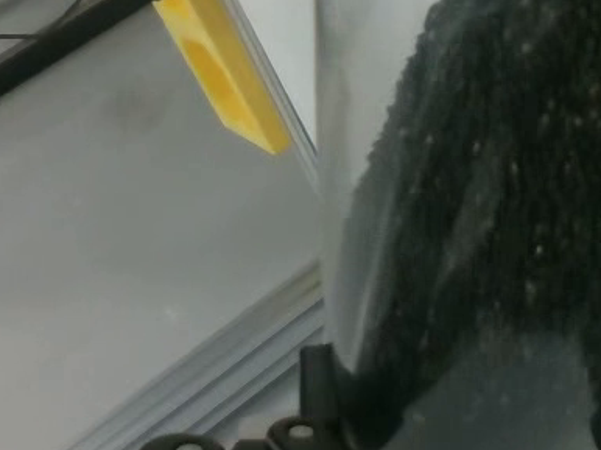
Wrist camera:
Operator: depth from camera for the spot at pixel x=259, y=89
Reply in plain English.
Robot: Estimated at 93.4 centimetres.
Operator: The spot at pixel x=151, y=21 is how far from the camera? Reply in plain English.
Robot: About 192.8 centimetres from the camera.
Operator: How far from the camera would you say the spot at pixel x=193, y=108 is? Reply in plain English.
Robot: Estimated at 155.2 centimetres.
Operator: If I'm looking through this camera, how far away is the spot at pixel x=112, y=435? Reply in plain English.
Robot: Depth: 92.8 centimetres.
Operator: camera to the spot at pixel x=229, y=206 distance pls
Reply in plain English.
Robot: It's 127.8 centimetres away.
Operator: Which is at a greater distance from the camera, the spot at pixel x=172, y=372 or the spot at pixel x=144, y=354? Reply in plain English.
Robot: the spot at pixel x=144, y=354
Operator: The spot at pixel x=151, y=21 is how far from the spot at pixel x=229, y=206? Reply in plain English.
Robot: Roughly 78.6 centimetres in a straight line.
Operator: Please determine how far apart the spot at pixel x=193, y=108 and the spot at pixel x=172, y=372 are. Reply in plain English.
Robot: I'd say 68.6 centimetres.
